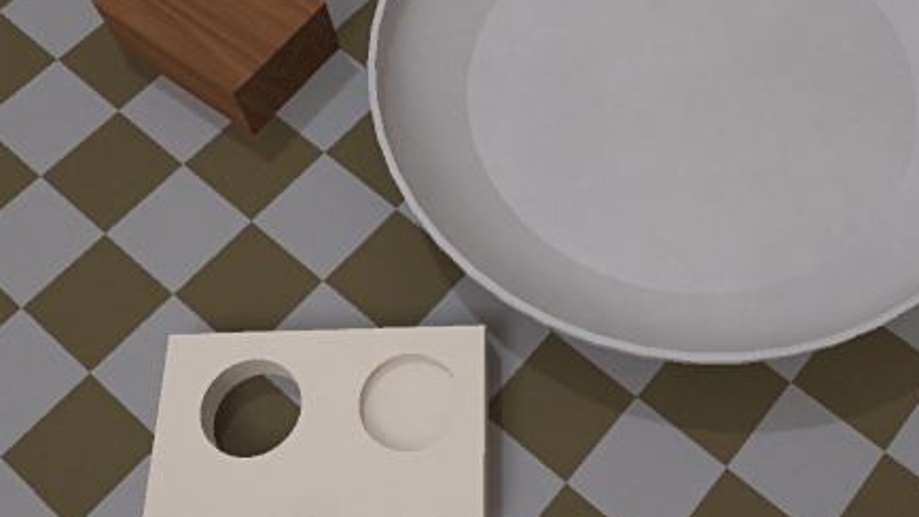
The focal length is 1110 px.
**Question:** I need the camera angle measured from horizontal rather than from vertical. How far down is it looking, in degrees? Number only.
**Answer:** 65

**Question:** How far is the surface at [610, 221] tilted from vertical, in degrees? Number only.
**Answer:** 90

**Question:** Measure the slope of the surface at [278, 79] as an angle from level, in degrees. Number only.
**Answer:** 90

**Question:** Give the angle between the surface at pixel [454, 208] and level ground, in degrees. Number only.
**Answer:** 32

